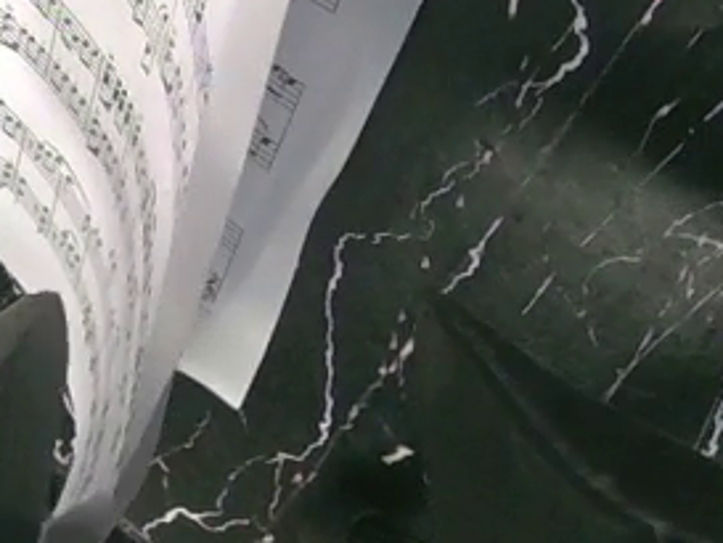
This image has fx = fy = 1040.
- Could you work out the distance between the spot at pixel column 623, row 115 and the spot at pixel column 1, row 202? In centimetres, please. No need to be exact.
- Estimated: 17 cm.
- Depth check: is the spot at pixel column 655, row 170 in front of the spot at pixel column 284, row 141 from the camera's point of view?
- yes
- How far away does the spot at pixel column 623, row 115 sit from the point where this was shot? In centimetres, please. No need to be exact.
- 19 cm, roughly.
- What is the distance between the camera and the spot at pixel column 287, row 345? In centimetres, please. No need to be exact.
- I'd estimate 25 cm.
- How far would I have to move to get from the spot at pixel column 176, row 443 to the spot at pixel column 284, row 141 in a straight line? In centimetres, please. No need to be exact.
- It's about 10 cm.
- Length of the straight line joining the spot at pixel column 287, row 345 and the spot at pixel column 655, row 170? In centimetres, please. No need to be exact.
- Somewhere around 10 cm.
